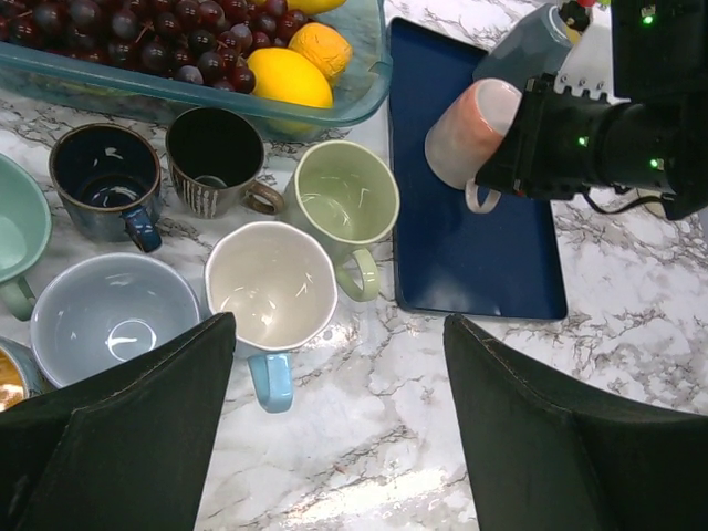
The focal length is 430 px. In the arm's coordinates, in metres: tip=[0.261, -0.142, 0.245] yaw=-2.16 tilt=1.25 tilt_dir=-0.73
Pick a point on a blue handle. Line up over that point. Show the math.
Blue handle: pixel (271, 376)
Spot straight below the gripper: (258, 370)
Offset right in the picture ≈ 0.006 m
Offset up in the picture ≈ -0.004 m
Picture right, in the arm's axes = (cos(yaw), sin(yaw)) = (cos(-2.16), sin(-2.16)) = (-0.556, -0.831)
Picture up, in the arm's axes = (-sin(yaw), cos(yaw)) = (0.831, -0.556)
Move = offset right * picture right + offset up * picture up = 0.006 * (-0.556, -0.831) + (-0.004) * (0.831, -0.556) = (-0.007, -0.003) m
Goal = tip + move = (0.261, -0.142) + (-0.007, -0.003) = (0.254, -0.145) m
Distance to move = sqrt((-0.007)^2 + (-0.003)^2) = 0.008 m
Already lined up (within 0.02 m)? 0.008 < 0.02, so yes
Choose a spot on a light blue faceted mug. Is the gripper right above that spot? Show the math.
Light blue faceted mug: pixel (269, 276)
Spot straight below the gripper: (258, 370)
Offset right in the picture ≈ 0.009 m
Offset up in the picture ≈ 0.073 m
Picture right, in the arm's axes = (cos(yaw), sin(yaw)) = (cos(-2.16), sin(-2.16)) = (-0.556, -0.831)
Picture up, in the arm's axes = (-sin(yaw), cos(yaw)) = (0.831, -0.556)
Move = offset right * picture right + offset up * picture up = 0.009 * (-0.556, -0.831) + 0.073 * (0.831, -0.556) = (0.056, -0.048) m
Goal = tip + move = (0.261, -0.142) + (0.056, -0.048) = (0.317, -0.190) m
Distance to move = sqrt(0.056^2 + (-0.048)^2) = 0.074 m
Lined up (within 0.02 m)? 0.074 >= 0.02, so no
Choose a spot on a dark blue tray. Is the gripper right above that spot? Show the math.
Dark blue tray: pixel (466, 262)
Spot straight below the gripper: (258, 370)
Offset right in the picture ≈ 0.229 m
Offset up in the picture ≈ 0.135 m
Picture right, in the arm's axes = (cos(yaw), sin(yaw)) = (cos(-2.16), sin(-2.16)) = (-0.556, -0.831)
Picture up, in the arm's axes = (-sin(yaw), cos(yaw)) = (0.831, -0.556)
Move = offset right * picture right + offset up * picture up = 0.229 * (-0.556, -0.831) + 0.135 * (0.831, -0.556) = (-0.015, -0.265) m
Goal = tip + move = (0.261, -0.142) + (-0.015, -0.265) = (0.246, -0.407) m
Distance to move = sqrt((-0.015)^2 + (-0.265)^2) = 0.265 m
Lined up (within 0.02 m)? 0.265 >= 0.02, so no
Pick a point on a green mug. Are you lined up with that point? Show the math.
Green mug: pixel (340, 196)
Spot straight below the gripper: (258, 370)
Offset right in the picture ≈ 0.074 m
Offset up in the picture ≈ 0.170 m
Picture right, in the arm's axes = (cos(yaw), sin(yaw)) = (cos(-2.16), sin(-2.16)) = (-0.556, -0.831)
Picture up, in the arm's axes = (-sin(yaw), cos(yaw)) = (0.831, -0.556)
Move = offset right * picture right + offset up * picture up = 0.074 * (-0.556, -0.831) + 0.170 * (0.831, -0.556) = (0.100, -0.156) m
Goal = tip + move = (0.261, -0.142) + (0.100, -0.156) = (0.361, -0.298) m
Distance to move = sqrt(0.100^2 + (-0.156)^2) = 0.185 m
Lined up (within 0.02 m)? 0.185 >= 0.02, so no
